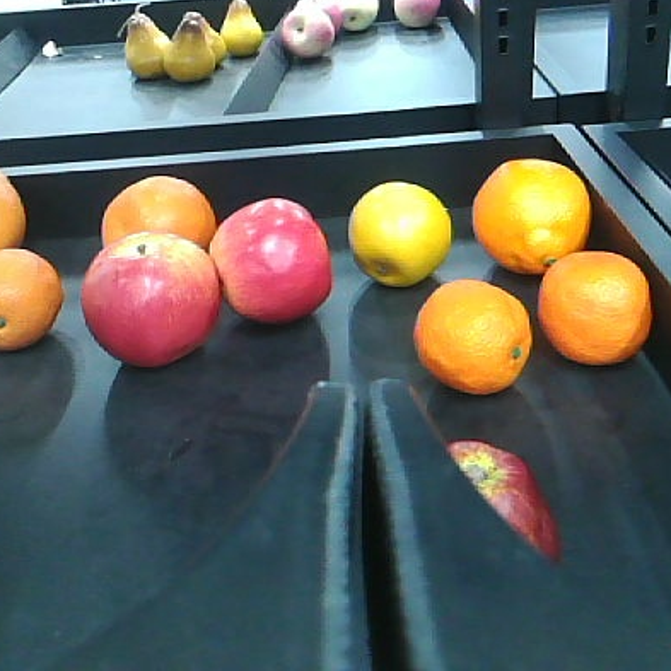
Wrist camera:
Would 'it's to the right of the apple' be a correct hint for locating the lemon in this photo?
yes
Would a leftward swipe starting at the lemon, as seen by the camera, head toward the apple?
yes
